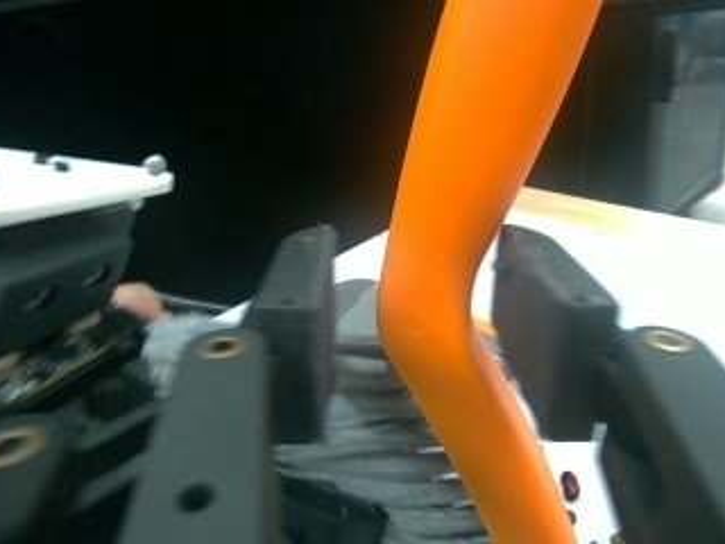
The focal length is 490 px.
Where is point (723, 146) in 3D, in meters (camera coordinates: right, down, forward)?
(1.382, -0.481, 1.820)

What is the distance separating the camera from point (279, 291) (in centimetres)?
8.2

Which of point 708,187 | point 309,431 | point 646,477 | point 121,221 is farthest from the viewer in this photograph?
point 708,187

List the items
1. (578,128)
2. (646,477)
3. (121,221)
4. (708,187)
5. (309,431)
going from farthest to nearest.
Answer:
(708,187), (578,128), (121,221), (309,431), (646,477)

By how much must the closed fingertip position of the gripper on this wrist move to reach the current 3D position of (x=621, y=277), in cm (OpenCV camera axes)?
(20.3, -0.2, 28.9)

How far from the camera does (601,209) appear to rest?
20.73 inches

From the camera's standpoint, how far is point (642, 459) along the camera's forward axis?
0.212 feet

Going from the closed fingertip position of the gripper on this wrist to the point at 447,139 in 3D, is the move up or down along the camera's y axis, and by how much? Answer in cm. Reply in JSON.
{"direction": "up", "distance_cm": 2.8}

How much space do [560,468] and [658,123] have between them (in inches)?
59.54

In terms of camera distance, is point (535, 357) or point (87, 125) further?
point (87, 125)

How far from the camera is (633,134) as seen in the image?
1.43 meters

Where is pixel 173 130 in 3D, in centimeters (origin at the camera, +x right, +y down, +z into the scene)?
(-36.8, -27.6, 96.9)

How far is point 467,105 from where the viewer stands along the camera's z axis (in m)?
0.08

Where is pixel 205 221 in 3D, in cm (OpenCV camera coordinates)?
(-32.7, -10.6, 103.7)

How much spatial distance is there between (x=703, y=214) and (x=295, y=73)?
1605 mm

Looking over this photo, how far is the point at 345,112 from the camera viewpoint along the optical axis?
3.622 ft

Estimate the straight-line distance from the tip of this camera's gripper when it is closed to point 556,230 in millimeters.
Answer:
429

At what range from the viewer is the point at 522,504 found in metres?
0.10

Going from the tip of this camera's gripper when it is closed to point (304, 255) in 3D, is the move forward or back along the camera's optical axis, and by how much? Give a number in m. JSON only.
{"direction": "back", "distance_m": 0.017}

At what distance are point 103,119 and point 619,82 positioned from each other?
1.29 metres

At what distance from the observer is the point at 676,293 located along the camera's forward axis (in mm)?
370

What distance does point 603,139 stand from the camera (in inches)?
55.15

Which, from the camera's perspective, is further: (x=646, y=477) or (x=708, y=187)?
(x=708, y=187)

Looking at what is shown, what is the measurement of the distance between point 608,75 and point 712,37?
0.50 m

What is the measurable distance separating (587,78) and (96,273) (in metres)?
1.44

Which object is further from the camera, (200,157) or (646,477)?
(200,157)

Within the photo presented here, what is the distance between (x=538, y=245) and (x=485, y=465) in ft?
0.15
